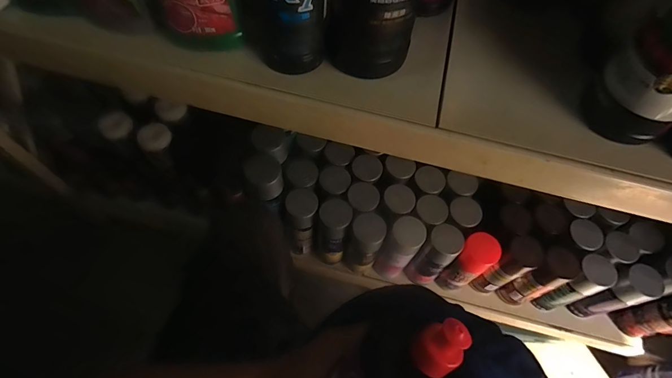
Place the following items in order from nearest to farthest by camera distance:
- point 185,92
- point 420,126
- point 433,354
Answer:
point 433,354 → point 420,126 → point 185,92

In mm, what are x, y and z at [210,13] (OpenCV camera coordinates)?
(-119, -167, 348)

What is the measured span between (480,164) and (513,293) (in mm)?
531

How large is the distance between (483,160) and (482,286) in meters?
0.518

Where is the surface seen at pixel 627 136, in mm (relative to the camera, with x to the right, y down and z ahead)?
(288, -52, 362)

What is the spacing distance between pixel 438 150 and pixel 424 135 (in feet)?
0.077

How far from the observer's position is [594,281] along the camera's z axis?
65.8cm

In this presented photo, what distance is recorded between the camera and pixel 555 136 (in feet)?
1.220

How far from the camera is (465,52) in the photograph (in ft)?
1.332

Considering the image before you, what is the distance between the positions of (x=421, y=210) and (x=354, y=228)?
132mm

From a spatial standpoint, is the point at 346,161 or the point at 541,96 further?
the point at 346,161

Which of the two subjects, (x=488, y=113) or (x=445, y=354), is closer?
(x=445, y=354)

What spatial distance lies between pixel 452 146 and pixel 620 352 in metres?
0.781

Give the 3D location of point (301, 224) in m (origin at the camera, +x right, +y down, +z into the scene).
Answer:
(-0.067, 0.068, 0.709)

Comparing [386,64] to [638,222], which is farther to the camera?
[638,222]

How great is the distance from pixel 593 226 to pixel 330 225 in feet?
1.613

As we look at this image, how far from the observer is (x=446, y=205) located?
69.9 centimetres

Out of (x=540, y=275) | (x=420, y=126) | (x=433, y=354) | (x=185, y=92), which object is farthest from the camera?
(x=540, y=275)

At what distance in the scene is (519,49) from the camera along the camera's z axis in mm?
464

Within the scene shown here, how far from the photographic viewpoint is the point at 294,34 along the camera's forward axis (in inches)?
13.88

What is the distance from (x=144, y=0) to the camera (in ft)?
1.178

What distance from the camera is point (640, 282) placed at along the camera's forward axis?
65.4 cm

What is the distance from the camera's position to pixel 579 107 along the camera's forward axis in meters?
0.380
